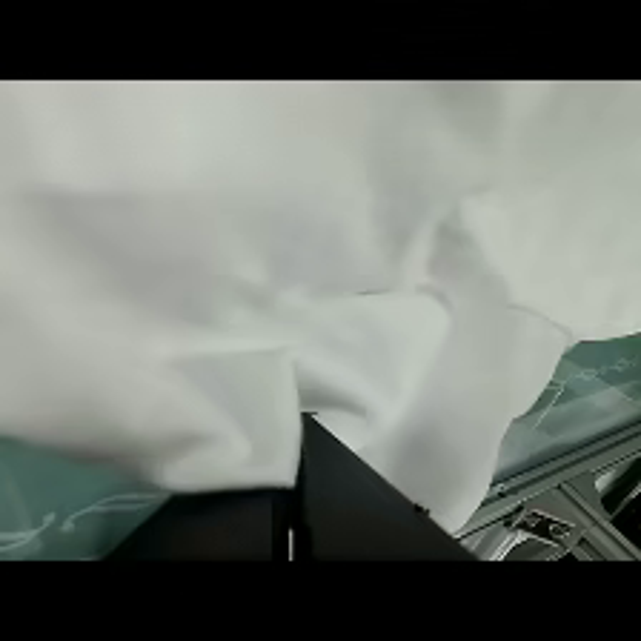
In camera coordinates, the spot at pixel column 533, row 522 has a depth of 36.6 cm.
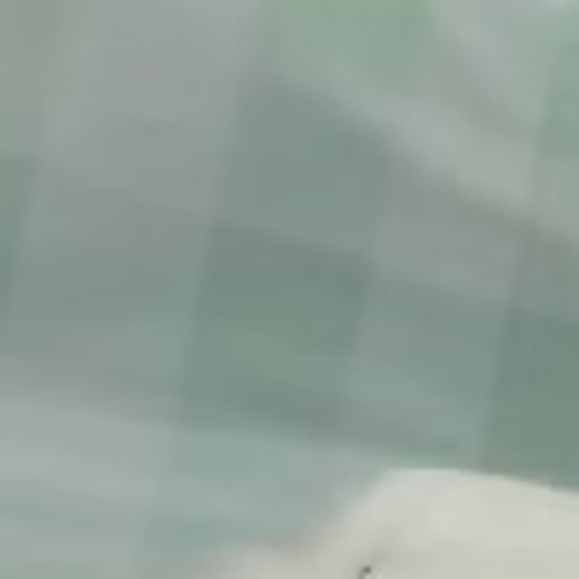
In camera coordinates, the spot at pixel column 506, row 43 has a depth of 34.5 cm.
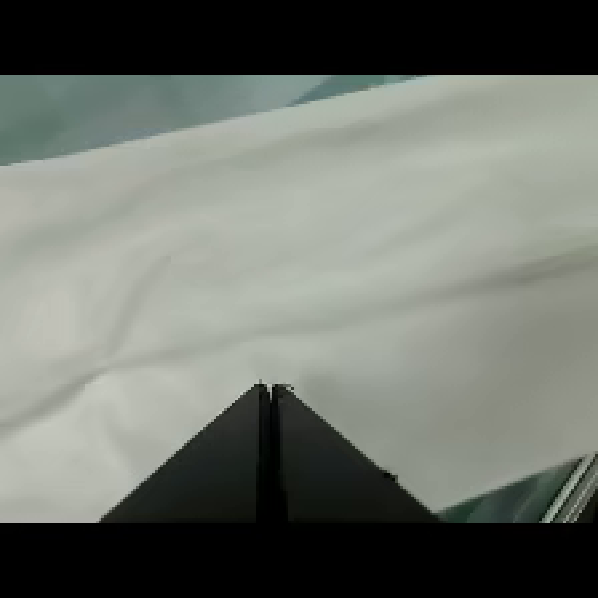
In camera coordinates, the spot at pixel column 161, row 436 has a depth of 27.4 cm.
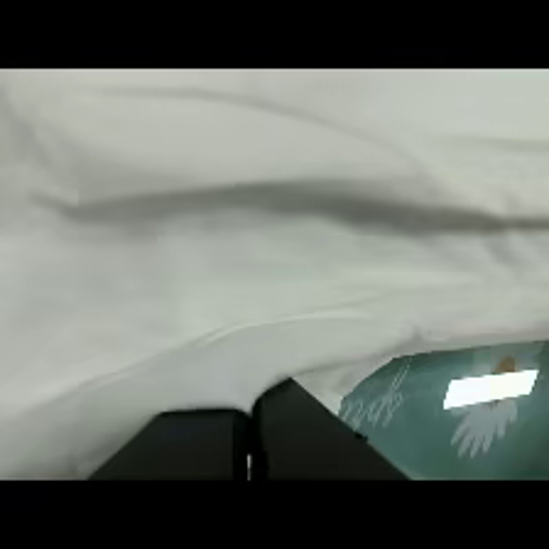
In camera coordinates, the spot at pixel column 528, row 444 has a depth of 53.8 cm.
